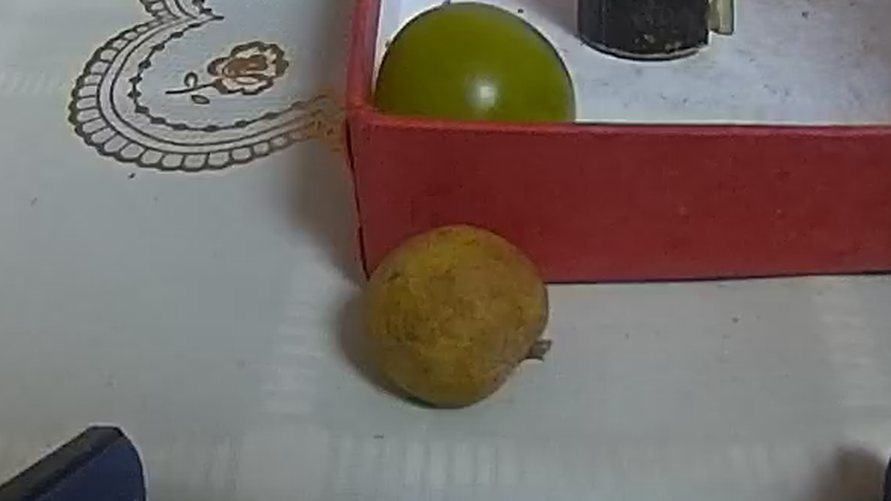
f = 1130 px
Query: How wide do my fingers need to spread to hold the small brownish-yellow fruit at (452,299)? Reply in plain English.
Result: Best guess: 2.7 cm.
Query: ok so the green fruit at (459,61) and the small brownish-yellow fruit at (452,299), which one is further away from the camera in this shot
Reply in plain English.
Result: the green fruit
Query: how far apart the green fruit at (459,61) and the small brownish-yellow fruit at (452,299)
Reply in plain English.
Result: That's roughly 4.5 cm.
